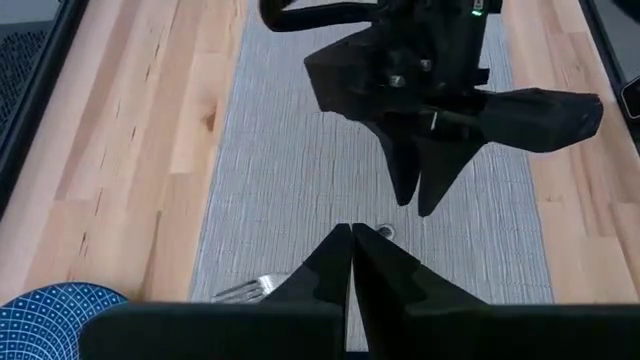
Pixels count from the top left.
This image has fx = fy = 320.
Input: Is the spot at 327,258 or is the spot at 137,209 the farther one from the camera?
Output: the spot at 137,209
Input: Estimate the distance from the camera to the spot at 503,256.
Output: approximately 33.2 centimetres
Input: Which lies at a shorter distance from the camera: the spot at 234,164 or the spot at 225,329?
Output: the spot at 225,329
Input: What distance is the spot at 572,242 from the camera at?
Output: approximately 33.5 centimetres
Input: I want to know how far the spot at 136,264 is from the camera.
Output: approximately 34.2 centimetres
Input: Distance, the spot at 137,209 to the spot at 327,258?
Output: approximately 35.8 centimetres
